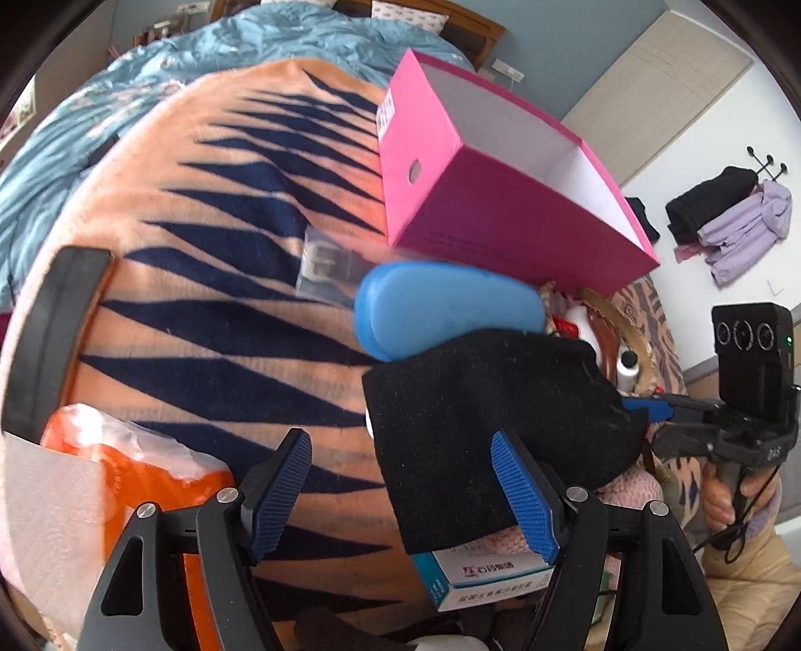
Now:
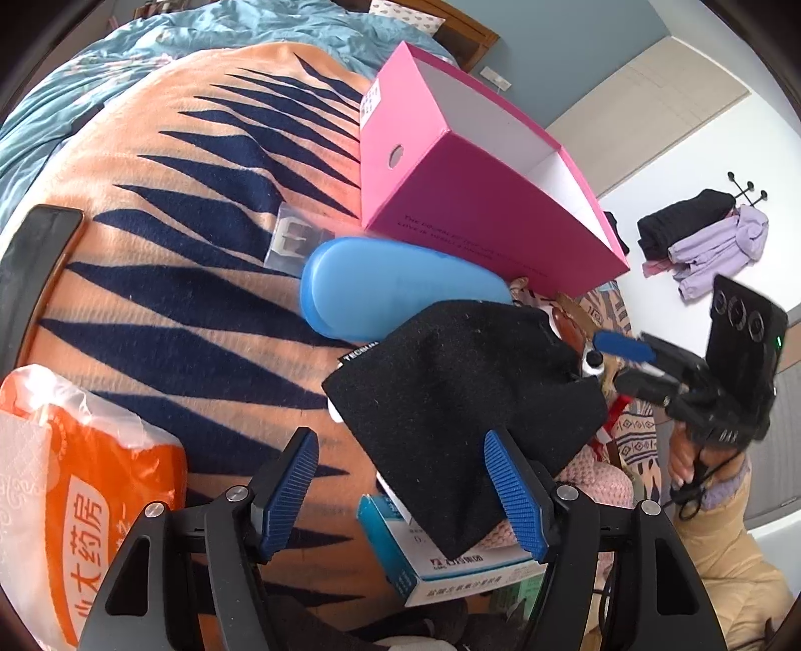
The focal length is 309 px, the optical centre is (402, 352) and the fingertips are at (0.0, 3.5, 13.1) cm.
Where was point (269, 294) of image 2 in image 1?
[303, 322]
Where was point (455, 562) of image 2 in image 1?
[487, 569]
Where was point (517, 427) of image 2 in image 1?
[551, 441]
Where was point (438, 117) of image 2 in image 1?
[452, 131]
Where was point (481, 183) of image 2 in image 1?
[503, 193]
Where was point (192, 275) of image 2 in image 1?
[227, 307]
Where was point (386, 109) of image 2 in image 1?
[401, 123]
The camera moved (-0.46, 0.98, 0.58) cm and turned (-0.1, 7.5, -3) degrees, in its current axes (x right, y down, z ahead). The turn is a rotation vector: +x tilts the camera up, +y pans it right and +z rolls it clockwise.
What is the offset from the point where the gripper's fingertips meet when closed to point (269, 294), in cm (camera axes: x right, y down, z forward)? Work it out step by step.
Same point in image 1: (303, 322)
Lens distortion: too large to triangulate
Estimated depth ≈ 15.3 cm
Right of the camera ≈ -7.1 cm
Down from the camera ≈ -3.1 cm
Offset = (right, down, depth) - fingertips = (-7.1, -3.1, 15.3) - (0.0, 3.5, 13.1) = (-7.1, -6.6, 2.2) cm
Would the fingertips close on that exact spot? no
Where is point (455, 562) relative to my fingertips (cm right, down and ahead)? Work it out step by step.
Same point in image 1: (487, 569)
Lens distortion: too large to triangulate
Estimated depth ≈ 11.1 cm
Right of the camera ≈ 2.3 cm
Down from the camera ≈ 9.1 cm
Offset = (right, down, depth) - fingertips = (2.3, 9.1, 11.1) - (0.0, 3.5, 13.1) = (2.3, 5.6, -2.0) cm
Would the fingertips close on that exact spot? no
